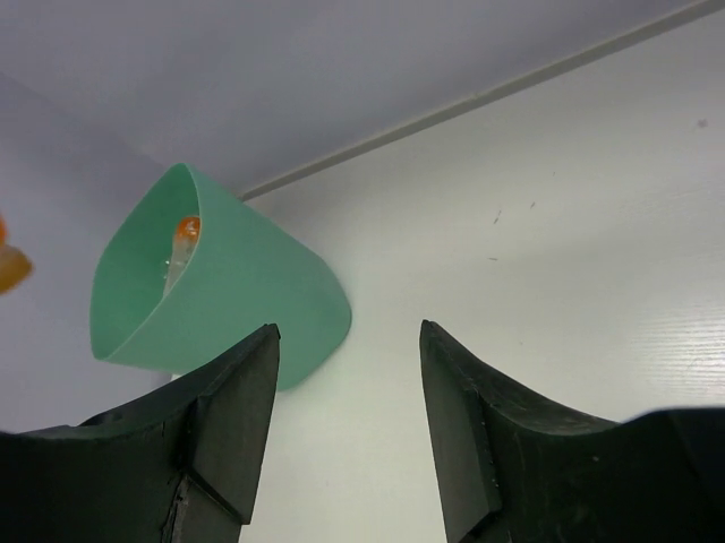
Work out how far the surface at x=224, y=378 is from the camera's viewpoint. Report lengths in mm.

Around 96mm.

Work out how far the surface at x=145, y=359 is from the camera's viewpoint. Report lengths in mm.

Around 463mm.

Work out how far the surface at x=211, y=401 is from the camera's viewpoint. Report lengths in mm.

Around 85mm.

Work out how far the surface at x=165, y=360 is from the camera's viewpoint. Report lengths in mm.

Around 478mm.

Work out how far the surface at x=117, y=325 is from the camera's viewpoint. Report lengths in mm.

Around 529mm.

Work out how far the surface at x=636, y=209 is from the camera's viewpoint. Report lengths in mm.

Around 440mm.

